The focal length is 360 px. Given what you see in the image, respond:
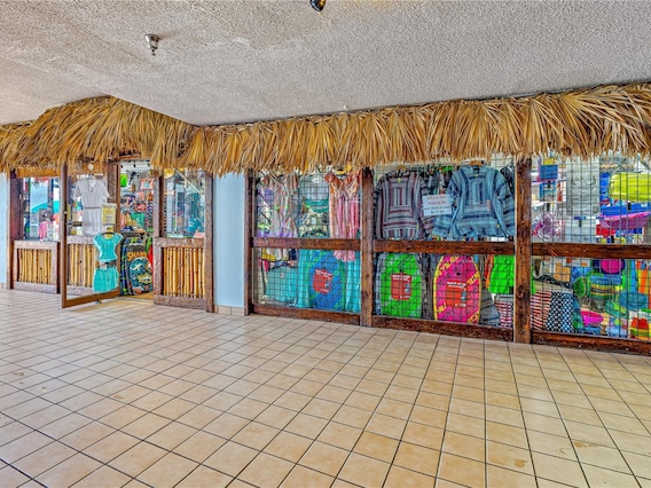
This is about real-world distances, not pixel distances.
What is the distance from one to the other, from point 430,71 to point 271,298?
322cm

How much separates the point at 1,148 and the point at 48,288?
2.37 metres

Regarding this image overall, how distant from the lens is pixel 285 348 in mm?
3506

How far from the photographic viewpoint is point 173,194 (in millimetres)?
5286

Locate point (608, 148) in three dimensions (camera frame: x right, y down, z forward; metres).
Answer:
(2.50, -0.85, 3.33)

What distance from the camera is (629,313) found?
11.7 feet

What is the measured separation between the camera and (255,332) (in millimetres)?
3998

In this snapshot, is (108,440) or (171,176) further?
(171,176)

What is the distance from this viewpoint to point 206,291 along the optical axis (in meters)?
4.92

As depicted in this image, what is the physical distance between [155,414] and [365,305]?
8.50 ft

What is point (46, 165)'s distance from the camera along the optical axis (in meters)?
5.41

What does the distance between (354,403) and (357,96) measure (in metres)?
2.74

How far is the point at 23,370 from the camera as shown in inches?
113

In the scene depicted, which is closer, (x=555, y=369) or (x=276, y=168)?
(x=555, y=369)

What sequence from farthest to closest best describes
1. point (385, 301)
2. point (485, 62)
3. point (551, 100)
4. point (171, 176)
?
point (171, 176) > point (385, 301) > point (551, 100) > point (485, 62)

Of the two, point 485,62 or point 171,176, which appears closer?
point 485,62

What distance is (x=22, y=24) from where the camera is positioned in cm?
220

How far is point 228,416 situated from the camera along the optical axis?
226cm

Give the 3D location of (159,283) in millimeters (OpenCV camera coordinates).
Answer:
(-2444, 582, 5287)

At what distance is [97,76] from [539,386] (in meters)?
4.28

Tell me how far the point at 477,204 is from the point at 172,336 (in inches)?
141

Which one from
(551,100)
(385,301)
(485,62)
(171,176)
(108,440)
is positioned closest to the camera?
(108,440)

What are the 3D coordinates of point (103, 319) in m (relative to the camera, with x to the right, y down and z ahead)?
(-2.80, 0.95, 4.50)
